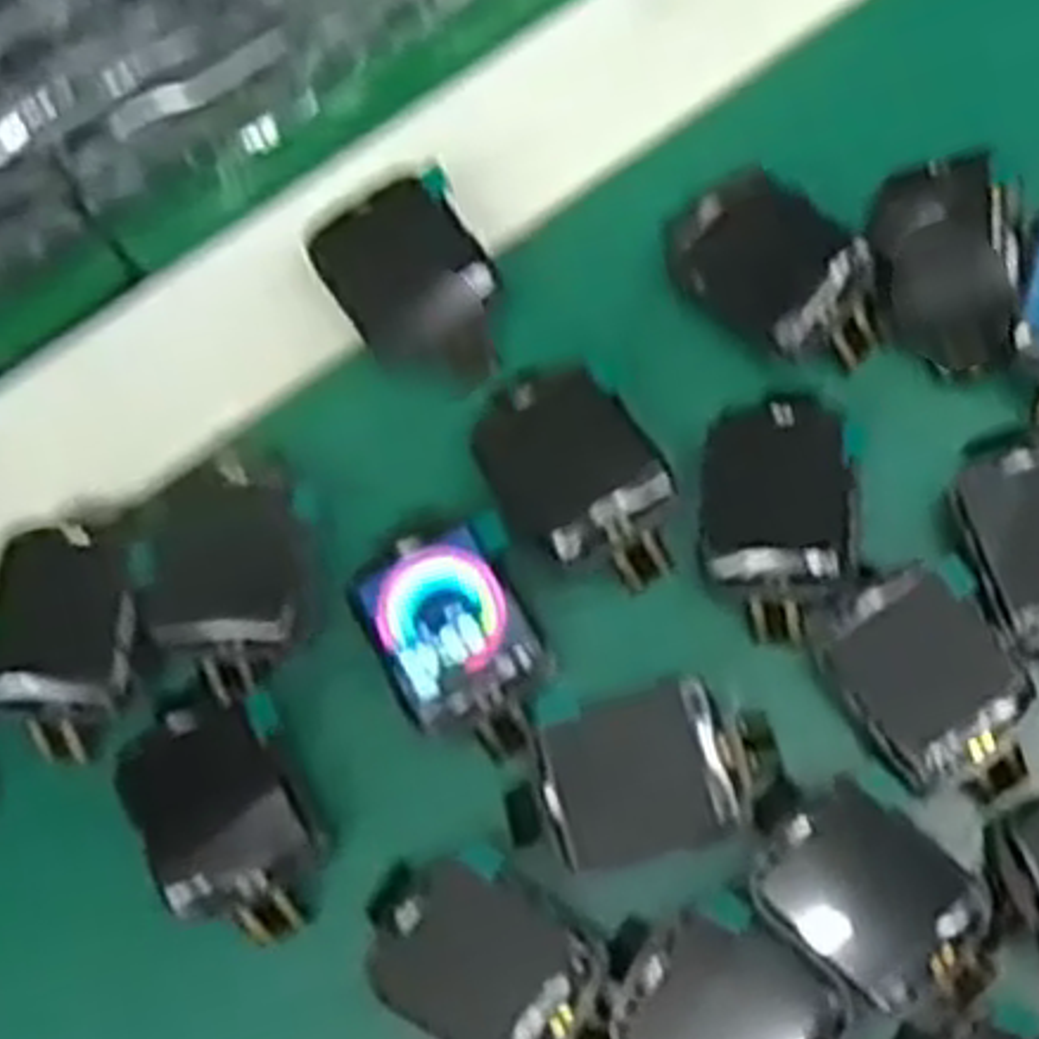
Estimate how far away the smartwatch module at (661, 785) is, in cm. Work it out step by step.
Edge pixels: (505, 816), (776, 739)
Actual span: about 5.6 cm
Apparent span = sqrt((776 - 505)^2 + (816 - 739)^2) = 282 px
Focal length: about 1570 px
Depth = focal length * actual span / apparent span = 1570 * 5.6 / 282 = 31.2 cm
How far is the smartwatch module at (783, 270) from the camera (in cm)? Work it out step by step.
Edge pixels: (687, 203), (874, 348)
Actual span: about 5.2 cm
Apparent span = sqrt((874 - 687)^2 + (348 - 203)^2) = 237 px
Depth = focal length * actual span / apparent span = 1570 * 5.2 / 237 = 34.4 cm
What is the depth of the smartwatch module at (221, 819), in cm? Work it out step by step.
Edge pixels: (177, 703), (276, 942)
Actual span: about 5.1 cm
Apparent span = sqrt((276 - 177)^2 + (942 - 703)^2) = 259 px
Depth = focal length * actual span / apparent span = 1570 * 5.1 / 259 = 30.9 cm
